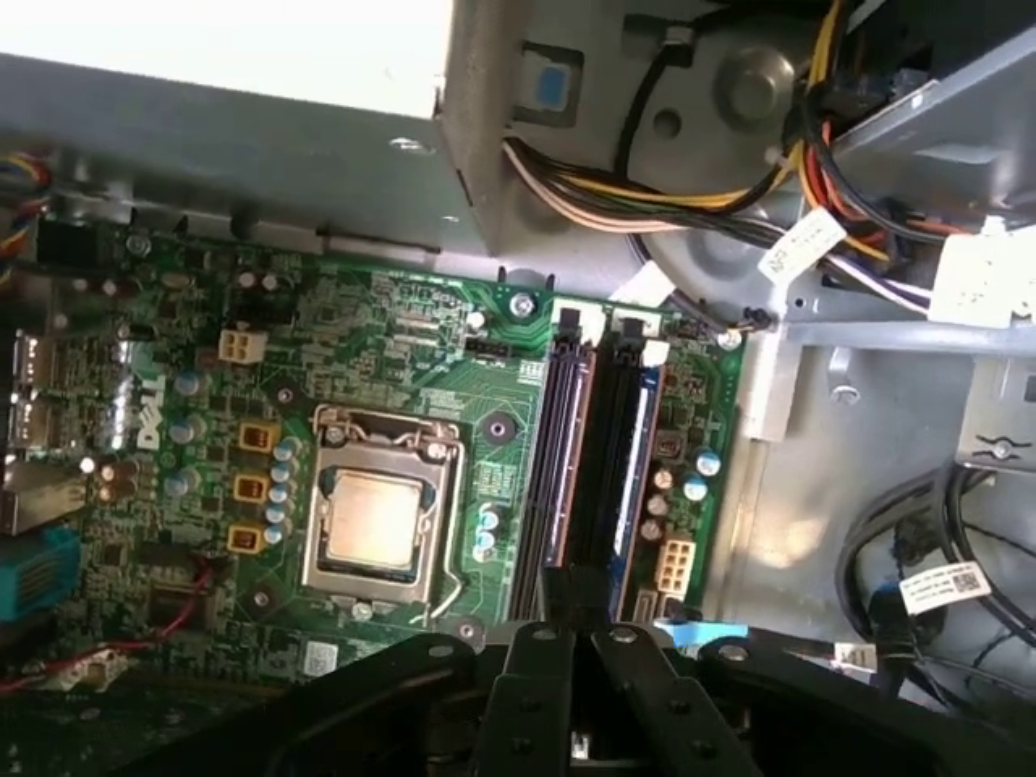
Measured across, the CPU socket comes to 2.0 inches.
